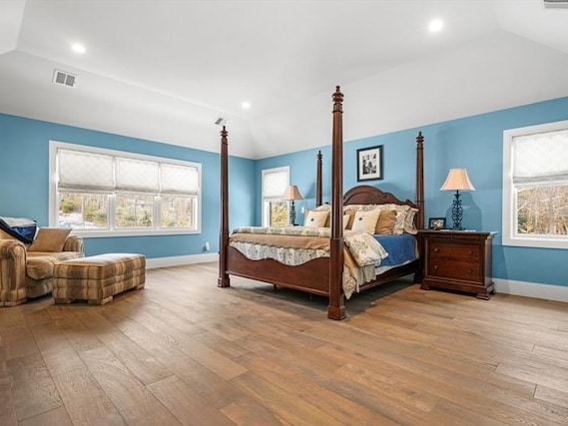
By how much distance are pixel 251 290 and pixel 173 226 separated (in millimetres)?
2772

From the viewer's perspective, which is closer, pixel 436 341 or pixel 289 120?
pixel 436 341

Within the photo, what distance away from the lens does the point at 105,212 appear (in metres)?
5.17

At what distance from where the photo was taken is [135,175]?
545 centimetres

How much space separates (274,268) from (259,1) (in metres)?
2.67

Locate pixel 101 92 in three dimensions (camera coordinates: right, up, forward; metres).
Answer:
(-2.59, 1.72, 4.40)

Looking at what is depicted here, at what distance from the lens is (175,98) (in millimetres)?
4865

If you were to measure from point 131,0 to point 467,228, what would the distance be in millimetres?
4605

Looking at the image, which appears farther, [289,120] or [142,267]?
[289,120]

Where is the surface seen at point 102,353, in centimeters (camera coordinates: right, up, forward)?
(-124, -97, 212)

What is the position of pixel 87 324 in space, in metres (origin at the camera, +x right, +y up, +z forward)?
(-1.71, -0.98, 2.70)

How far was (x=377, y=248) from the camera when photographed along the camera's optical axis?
3.19 metres

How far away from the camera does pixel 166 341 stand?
2.32 meters

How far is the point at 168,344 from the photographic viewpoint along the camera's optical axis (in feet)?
7.43

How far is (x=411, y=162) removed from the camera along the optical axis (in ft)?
15.1

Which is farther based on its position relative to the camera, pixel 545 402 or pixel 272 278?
pixel 272 278

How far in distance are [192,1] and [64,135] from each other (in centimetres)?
329

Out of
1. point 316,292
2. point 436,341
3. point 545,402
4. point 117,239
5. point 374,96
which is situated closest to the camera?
point 545,402

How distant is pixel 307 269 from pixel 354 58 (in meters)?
2.54

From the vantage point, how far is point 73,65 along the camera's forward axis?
152 inches

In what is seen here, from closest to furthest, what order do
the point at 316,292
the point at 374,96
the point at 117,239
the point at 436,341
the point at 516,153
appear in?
1. the point at 436,341
2. the point at 316,292
3. the point at 516,153
4. the point at 374,96
5. the point at 117,239

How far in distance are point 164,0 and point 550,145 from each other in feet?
14.5

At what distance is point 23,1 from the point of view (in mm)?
2694
